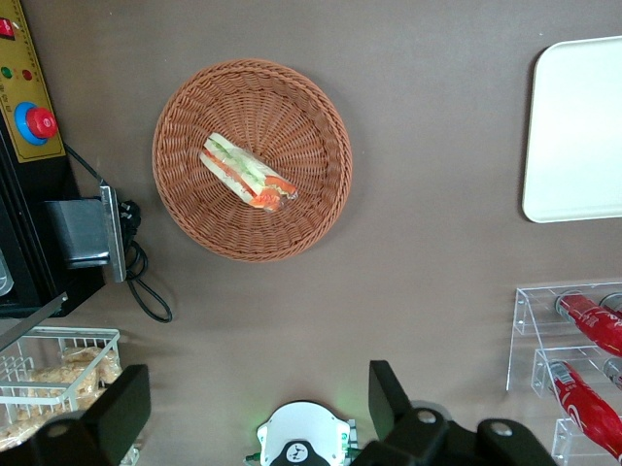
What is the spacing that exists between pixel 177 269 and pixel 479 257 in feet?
1.717

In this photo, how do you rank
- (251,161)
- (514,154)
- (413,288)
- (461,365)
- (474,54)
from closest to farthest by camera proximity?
(251,161)
(474,54)
(514,154)
(413,288)
(461,365)

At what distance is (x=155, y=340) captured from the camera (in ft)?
2.343

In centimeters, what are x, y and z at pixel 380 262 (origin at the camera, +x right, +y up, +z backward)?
(11.4, -4.2, -64.7)

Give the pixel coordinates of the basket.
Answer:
(195, 223)

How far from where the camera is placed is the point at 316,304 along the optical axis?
2.220 feet

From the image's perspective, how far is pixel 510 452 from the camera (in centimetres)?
9.0

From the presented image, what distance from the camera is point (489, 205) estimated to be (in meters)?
0.608

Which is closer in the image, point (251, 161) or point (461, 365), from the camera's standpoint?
point (251, 161)

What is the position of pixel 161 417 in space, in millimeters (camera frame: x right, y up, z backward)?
(-314, -372, -775)

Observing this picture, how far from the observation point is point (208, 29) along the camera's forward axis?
0.540 meters

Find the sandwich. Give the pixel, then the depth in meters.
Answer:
(245,174), 0.491 meters

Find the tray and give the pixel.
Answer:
(578,131)

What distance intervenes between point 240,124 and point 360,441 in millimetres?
659

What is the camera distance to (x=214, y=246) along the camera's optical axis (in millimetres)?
587

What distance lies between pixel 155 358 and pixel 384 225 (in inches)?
19.91

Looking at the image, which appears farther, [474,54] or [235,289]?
[235,289]

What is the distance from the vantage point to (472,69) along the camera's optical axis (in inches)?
21.42

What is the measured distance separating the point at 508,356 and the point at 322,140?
0.525 metres

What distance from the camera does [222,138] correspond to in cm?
55.4
